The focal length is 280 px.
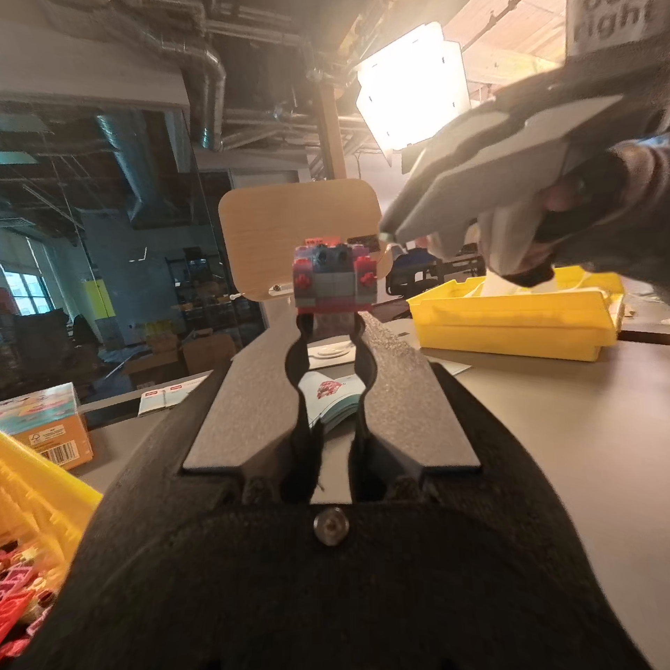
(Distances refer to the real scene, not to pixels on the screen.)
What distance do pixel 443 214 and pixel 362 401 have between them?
7.7 cm

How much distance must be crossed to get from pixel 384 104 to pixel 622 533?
0.987m

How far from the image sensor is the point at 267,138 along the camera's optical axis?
12.484ft

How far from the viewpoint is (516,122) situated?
0.135m

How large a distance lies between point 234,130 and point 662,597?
14.026 ft

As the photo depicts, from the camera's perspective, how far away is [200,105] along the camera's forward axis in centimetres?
273.3

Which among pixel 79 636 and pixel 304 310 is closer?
pixel 79 636

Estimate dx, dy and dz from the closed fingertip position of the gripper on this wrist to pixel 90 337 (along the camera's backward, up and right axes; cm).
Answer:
(-444.2, -6.4, -399.5)

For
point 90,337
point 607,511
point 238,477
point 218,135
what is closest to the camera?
point 238,477

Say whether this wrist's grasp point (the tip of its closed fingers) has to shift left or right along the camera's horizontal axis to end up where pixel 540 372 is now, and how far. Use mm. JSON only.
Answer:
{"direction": "right", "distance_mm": 278}

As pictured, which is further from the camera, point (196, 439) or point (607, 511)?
point (607, 511)

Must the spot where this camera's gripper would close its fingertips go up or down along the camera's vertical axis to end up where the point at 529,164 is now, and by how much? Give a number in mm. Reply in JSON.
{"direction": "up", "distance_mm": 47}

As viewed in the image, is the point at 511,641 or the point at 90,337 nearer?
the point at 511,641

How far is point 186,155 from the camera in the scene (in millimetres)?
3239

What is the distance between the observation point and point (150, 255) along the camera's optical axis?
16.047ft

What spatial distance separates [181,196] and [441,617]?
553.9 cm

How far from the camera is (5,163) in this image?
3210 mm

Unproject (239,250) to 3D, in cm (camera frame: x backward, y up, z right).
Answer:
(-55.5, 16.6, -18.8)

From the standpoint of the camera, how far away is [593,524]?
0.175m

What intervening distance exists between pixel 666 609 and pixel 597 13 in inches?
11.17

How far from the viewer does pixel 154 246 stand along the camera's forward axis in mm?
4900

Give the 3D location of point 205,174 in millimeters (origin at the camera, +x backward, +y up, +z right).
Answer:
(-3778, 2160, -1742)

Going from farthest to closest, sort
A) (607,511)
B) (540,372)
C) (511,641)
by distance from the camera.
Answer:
(540,372) > (607,511) > (511,641)

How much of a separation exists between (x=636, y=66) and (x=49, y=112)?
414.5cm

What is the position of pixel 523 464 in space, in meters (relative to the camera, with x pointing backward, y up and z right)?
(-0.064, -0.030, 0.043)

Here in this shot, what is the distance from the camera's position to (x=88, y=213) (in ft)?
14.850

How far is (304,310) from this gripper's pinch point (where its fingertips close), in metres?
0.041
